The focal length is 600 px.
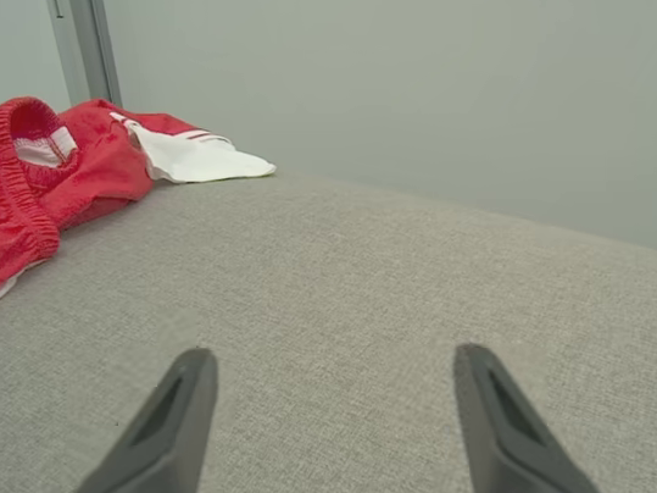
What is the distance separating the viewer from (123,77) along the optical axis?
1144 millimetres

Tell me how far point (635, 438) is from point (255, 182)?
37.0cm

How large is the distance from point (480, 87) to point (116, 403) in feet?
2.208

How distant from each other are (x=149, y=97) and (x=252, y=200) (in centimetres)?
73.5

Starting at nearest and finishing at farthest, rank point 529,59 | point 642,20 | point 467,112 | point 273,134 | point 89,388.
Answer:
point 89,388 → point 642,20 → point 529,59 → point 467,112 → point 273,134

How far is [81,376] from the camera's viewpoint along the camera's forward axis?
0.302 metres

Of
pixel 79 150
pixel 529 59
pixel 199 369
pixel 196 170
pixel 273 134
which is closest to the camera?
pixel 199 369

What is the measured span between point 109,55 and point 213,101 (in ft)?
0.810

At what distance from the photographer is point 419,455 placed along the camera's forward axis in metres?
0.249

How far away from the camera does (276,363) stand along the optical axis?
30.4 cm

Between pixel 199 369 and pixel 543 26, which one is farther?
pixel 543 26

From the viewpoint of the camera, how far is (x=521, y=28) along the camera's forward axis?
76.2cm

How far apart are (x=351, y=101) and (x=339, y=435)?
0.723m

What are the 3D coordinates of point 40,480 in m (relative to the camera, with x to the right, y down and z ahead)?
(-0.125, 0.102, 0.248)

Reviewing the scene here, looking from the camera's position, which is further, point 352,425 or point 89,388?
point 89,388

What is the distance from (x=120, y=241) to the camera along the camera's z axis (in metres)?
0.431

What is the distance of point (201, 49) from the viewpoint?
102.4 cm

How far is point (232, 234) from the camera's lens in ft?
1.421

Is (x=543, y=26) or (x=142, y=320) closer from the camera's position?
(x=142, y=320)

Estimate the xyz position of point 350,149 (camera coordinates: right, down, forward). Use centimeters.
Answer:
(3.4, -14.7, 95.6)

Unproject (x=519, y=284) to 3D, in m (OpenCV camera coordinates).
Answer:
(0.116, 0.024, 0.368)

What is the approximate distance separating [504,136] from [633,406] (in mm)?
600

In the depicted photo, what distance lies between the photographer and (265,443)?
25.7cm
